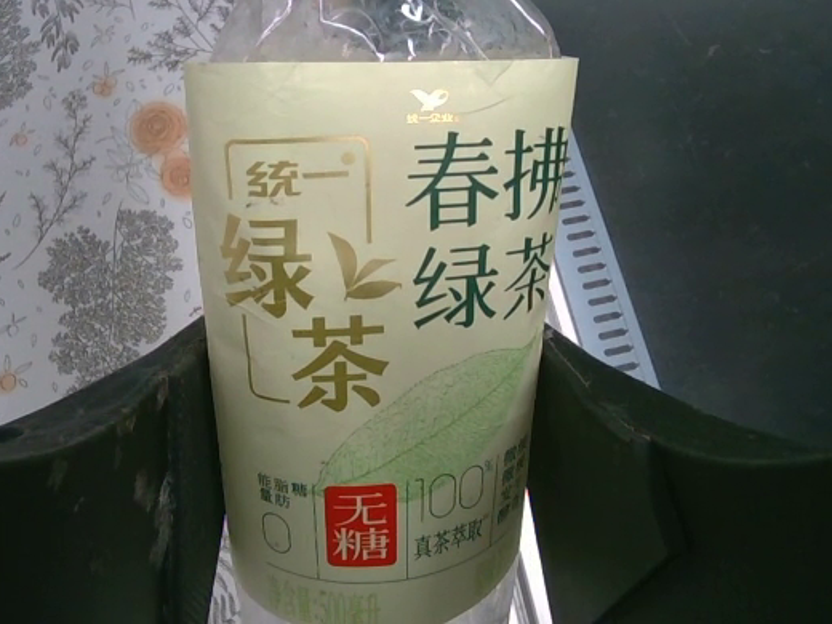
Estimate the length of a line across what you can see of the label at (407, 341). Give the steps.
True span ≈ 5.5 cm
Endpoints: (209, 345), (540, 340)
Span in pixels = √((540 − 209)² + (345 − 340)²) = 331 px
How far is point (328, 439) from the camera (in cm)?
9.6
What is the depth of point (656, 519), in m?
0.07
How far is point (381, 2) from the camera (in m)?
0.09
